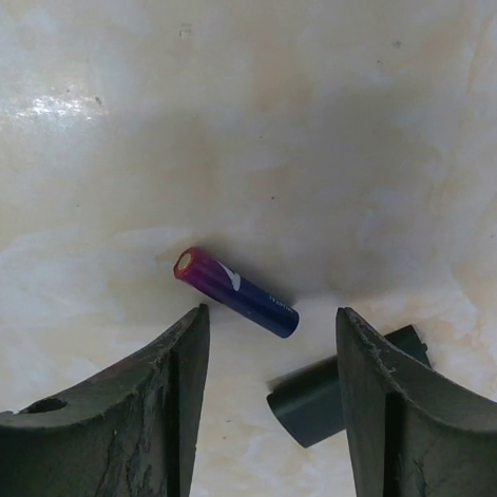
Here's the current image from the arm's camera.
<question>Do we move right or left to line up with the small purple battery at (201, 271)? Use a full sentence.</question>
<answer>Relative to the end effector, the small purple battery falls on the left.</answer>
